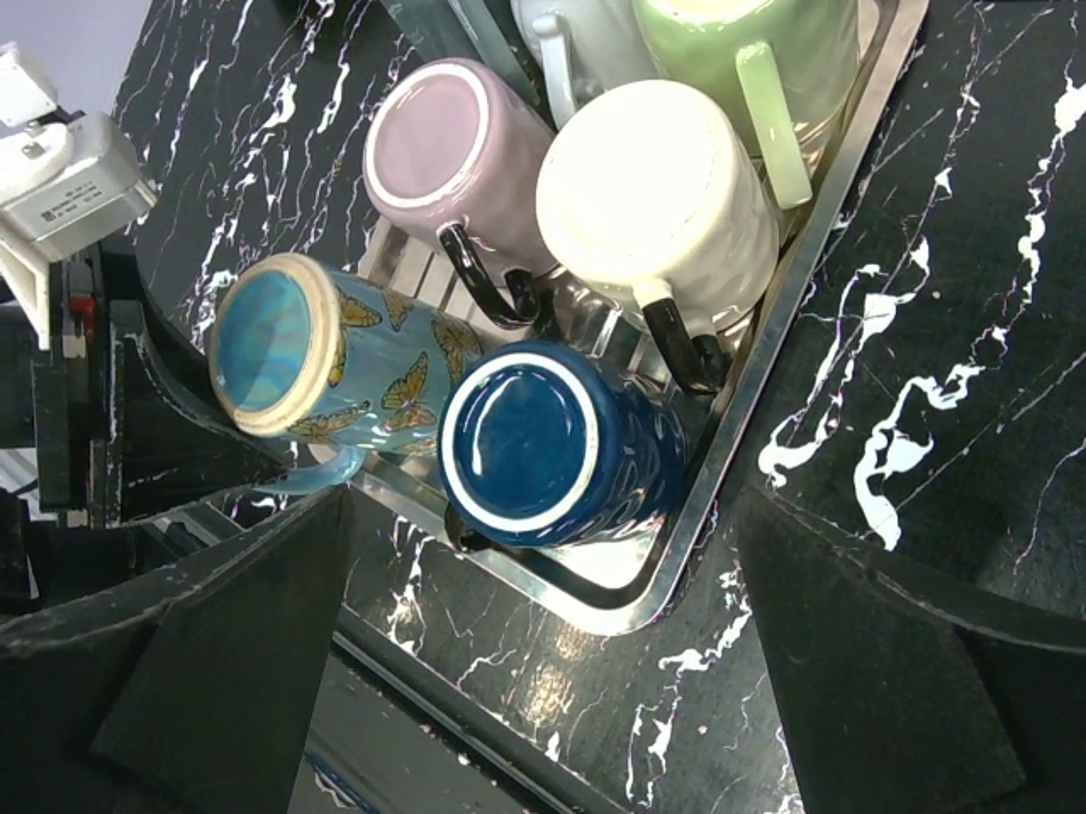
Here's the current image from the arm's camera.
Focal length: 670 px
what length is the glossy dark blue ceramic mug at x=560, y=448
11.1 cm.
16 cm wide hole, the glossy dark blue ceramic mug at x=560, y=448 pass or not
Yes.
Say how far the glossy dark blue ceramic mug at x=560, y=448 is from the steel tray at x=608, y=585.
10.2 cm.
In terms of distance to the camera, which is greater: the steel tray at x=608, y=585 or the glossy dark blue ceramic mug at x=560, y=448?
The steel tray.
